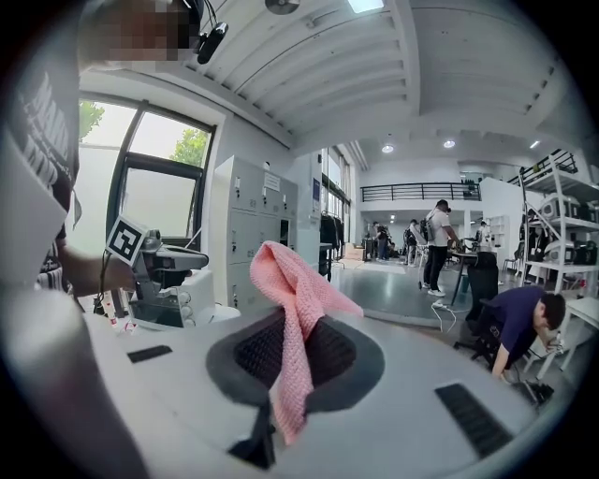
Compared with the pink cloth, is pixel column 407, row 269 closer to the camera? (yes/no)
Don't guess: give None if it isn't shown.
no

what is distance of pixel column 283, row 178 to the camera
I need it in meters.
Depth: 1.49 m.

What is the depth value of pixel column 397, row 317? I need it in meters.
Looks like 1.36 m.

